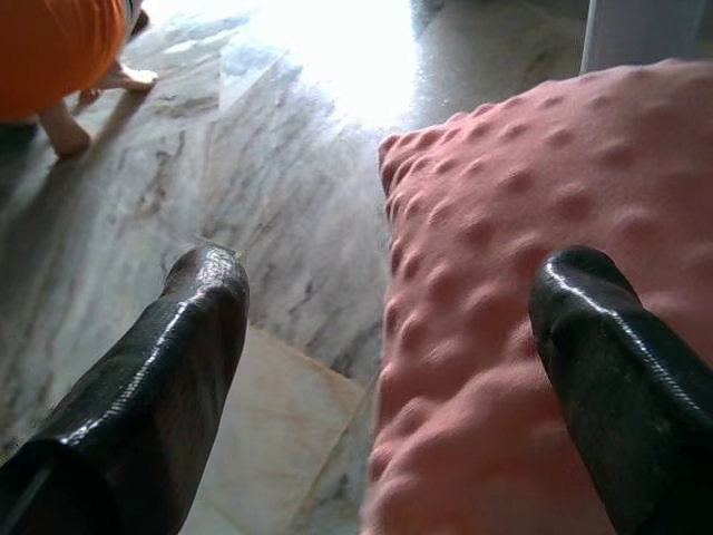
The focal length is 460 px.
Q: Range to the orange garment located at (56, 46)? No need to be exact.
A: roughly 91cm
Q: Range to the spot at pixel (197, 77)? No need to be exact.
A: roughly 114cm
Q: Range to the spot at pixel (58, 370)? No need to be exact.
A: roughly 73cm
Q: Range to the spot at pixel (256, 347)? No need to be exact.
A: roughly 65cm
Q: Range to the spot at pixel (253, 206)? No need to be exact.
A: roughly 82cm
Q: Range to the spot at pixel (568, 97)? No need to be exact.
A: roughly 16cm
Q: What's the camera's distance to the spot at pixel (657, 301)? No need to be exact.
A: roughly 11cm
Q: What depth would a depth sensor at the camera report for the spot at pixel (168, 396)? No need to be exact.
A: roughly 6cm
